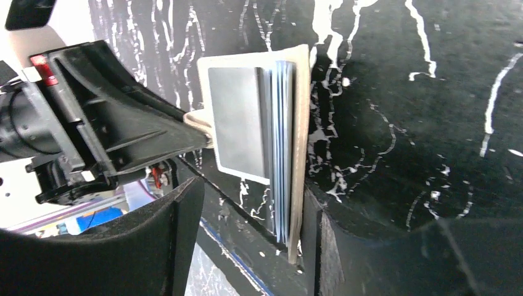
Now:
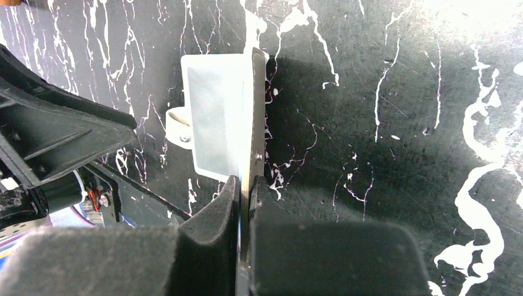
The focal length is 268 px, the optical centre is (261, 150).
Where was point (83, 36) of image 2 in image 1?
[151, 19]
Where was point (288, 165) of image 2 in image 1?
[353, 170]
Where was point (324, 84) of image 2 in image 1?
[413, 75]
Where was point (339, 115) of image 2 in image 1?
[430, 116]
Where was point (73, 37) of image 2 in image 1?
[142, 20]
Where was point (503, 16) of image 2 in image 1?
out of view
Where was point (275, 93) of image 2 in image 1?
[346, 83]
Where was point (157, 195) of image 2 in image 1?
[210, 182]
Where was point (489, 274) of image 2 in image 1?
out of view
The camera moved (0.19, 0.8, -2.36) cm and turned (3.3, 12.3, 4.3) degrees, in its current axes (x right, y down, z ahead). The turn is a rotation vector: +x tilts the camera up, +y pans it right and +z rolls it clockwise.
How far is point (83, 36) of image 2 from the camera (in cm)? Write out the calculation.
In image 1: (151, 19)
Lens distortion: small
With the camera's turn undone = (151, 19) rotated by (-3.3, -12.3, -4.3) degrees = (70, 34)
Disparity in x = 70 - 83 = -13 px
Pixels from centre = 70 - 261 = -191 px
Depth = (focal length * move right - pixels from centre * move ahead) / disparity = (268 * 0.19 - (-191) * (-2.36)) / (-13) = (50.92 - 450.76) / (-13) = -399.84 / (-13) = 30.8 cm
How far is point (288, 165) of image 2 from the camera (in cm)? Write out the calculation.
In image 1: (353, 170)
Lens distortion: small
With the camera's turn undone = (353, 170) rotated by (-3.3, -12.3, -4.3) degrees = (294, 180)
Disparity in y = 180 - 165 = 15 px
Pixels from centre = 180 - 150 = 30 px
Depth = (focal length * move down - pixels from centre * move ahead) / disparity = (268 * 0.8 - 30 * (-2.36)) / 15 = (214.4 - (-70.8)) / 15 = 285.2 / 15 = 19.0 cm
